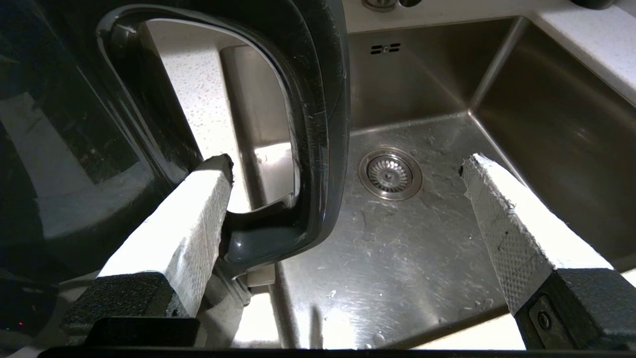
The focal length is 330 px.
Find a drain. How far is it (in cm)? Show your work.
Position in the image: (389, 172)
Edge pixels: (358, 173), (421, 173)
Span in pixels = 421 - 358 = 63 px
True span: about 11.8 cm
Depth = focal length * true span / span in pixels = 330 * 11.8 / 63 = 61.8 cm
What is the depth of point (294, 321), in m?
0.45
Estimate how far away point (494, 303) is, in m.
0.48
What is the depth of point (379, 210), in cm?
55.3
